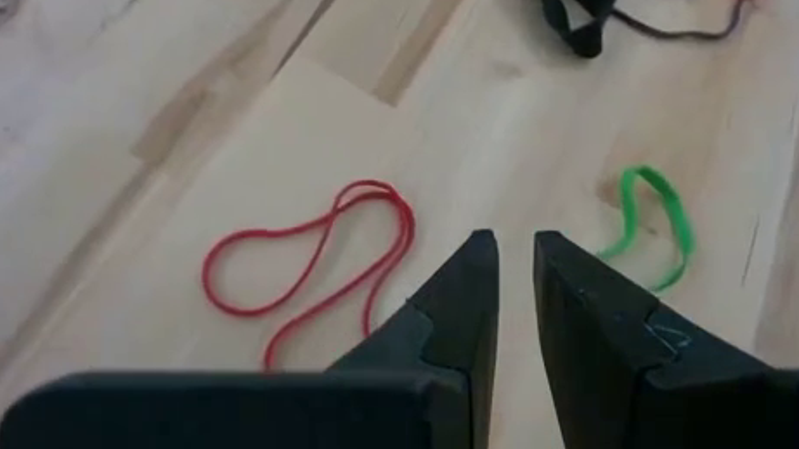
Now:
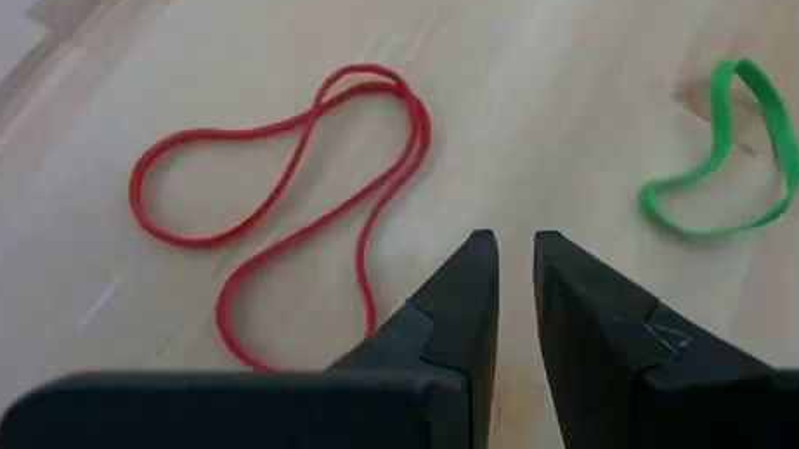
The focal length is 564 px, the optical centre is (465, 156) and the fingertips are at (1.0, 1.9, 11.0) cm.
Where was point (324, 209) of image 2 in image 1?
[340, 286]
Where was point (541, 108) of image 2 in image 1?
[495, 205]
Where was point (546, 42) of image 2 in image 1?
[498, 156]
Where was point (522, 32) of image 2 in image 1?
[480, 149]
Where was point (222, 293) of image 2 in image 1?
[268, 349]
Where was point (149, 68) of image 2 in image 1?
[215, 185]
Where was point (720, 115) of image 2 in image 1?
[628, 204]
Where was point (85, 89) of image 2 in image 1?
[170, 202]
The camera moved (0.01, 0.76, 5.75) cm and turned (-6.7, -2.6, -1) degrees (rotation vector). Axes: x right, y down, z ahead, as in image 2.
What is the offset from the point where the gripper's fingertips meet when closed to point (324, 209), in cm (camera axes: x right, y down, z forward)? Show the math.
Match in image 1: (340, 286)
Lens distortion: small
Without the rotation = (340, 286) rotated by (6.7, 2.6, 1) degrees = (367, 215)
Parallax in x = 367 - 324 = 43 px
Pixels from centre = 367 - 465 = -98 px
Depth = (focal length * move right - pixels from centre * move ahead) / parallax = (564 * 0.01 - (-98) * 5.75) / 43 = (5.64 - (-563.5)) / 43 = 569.14 / 43 = 13.2 cm
Right of the camera = (x - centre x) * depth / focal length = (324 - 465) * 13.2 / 564 = -3.3 cm
Down from the camera = (y - centre y) * depth / focal length = (209 - 156) * 13.2 / 564 = 1.2 cm
From the fingertips = (right, down, depth) - fingertips = (-3.3, 1.2, 13.2) - (1.0, 1.9, 11.0) = (-4.3, -0.7, 2.2) cm
Would the fingertips close on that exact spot? no
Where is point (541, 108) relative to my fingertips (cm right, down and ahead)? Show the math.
Match in image 1: (495, 205)
Lens distortion: small
Without the rotation = (495, 205) rotated by (6.7, 2.6, 1) degrees = (520, 140)
Parallax in y = 140 - 108 = 32 px
Pixels from centre = 140 - 156 = -16 px
Depth = (focal length * move down - pixels from centre * move ahead) / parallax = (564 * 0.76 - (-16) * 5.75) / 32 = (428.64 - (-92)) / 32 = 520.64 / 32 = 16.3 cm
Right of the camera = (x - centre x) * depth / focal length = (541 - 465) * 16.3 / 564 = 2.2 cm
Down from the camera = (y - centre y) * depth / focal length = (108 - 156) * 16.3 / 564 = -1.4 cm
From the fingertips = (right, down, depth) - fingertips = (2.2, -1.4, 16.3) - (1.0, 1.9, 11.0) = (1.2, -3.3, 5.3) cm
Would the fingertips close on that exact spot? no
